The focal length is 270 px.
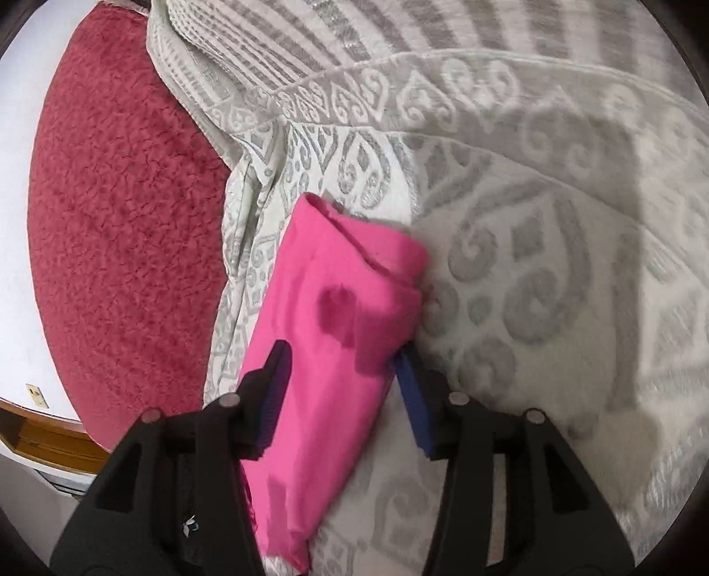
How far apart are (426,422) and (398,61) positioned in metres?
0.130

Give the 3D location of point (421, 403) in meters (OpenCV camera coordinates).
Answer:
(0.025, 0.039, 0.077)

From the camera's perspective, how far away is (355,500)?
0.402 ft

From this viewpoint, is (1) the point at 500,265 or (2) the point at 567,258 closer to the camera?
(2) the point at 567,258

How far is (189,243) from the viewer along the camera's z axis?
0.351 metres

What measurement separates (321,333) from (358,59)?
0.142 m

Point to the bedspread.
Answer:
[354, 40]

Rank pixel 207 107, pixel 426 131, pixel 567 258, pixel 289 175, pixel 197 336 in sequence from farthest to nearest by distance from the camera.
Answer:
pixel 197 336
pixel 289 175
pixel 207 107
pixel 426 131
pixel 567 258

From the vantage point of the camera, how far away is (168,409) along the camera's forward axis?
516 millimetres

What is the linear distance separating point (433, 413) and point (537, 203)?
0.077 m

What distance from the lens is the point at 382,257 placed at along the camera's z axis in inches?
4.86

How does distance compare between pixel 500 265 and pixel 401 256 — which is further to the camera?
pixel 401 256

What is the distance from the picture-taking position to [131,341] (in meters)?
0.385

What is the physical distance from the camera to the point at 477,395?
85 mm

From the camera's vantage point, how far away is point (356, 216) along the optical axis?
173 mm

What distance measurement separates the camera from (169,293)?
374mm

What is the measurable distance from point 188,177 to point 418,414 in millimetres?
369

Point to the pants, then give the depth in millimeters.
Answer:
(336, 319), 141 millimeters

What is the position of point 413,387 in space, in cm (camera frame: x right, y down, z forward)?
(2.4, 3.7, 8.6)
